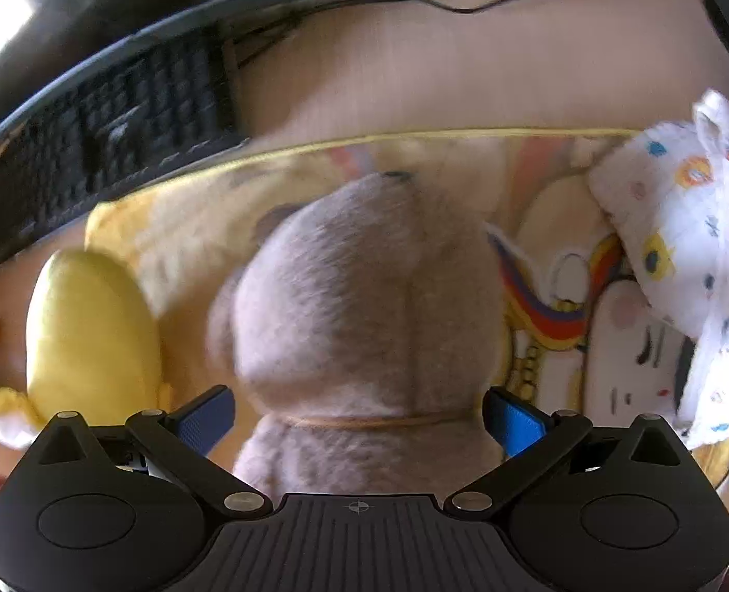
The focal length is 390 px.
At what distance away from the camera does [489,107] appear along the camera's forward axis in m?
0.225

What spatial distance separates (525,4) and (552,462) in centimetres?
32.7

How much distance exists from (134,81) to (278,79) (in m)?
0.122

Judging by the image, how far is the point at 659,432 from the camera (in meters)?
0.069

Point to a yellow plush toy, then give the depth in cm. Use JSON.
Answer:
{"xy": [93, 331], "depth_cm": 17.3}

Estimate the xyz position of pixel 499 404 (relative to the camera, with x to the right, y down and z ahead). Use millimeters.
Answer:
(42, 33, 111)

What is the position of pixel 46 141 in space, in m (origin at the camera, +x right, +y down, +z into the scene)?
(-0.309, -0.152, 0.258)

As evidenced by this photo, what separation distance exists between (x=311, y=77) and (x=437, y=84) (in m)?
0.094

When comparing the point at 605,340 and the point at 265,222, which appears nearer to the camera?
the point at 605,340

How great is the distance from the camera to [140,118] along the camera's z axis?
245 millimetres

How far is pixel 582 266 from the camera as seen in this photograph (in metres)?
0.197

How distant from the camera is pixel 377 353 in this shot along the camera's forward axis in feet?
0.365

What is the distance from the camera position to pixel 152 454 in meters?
0.068

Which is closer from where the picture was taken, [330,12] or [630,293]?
[630,293]

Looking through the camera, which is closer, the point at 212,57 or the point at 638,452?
the point at 638,452

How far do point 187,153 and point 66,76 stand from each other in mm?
133

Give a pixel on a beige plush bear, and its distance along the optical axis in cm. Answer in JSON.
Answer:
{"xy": [357, 294], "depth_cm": 11.2}

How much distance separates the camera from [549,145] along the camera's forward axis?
0.209m

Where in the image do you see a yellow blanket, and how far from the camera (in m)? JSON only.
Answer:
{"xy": [191, 243], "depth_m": 0.254}

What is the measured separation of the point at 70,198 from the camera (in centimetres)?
26.8

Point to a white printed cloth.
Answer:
(693, 263)

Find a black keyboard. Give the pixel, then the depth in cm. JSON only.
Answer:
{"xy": [97, 150], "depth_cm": 25.5}
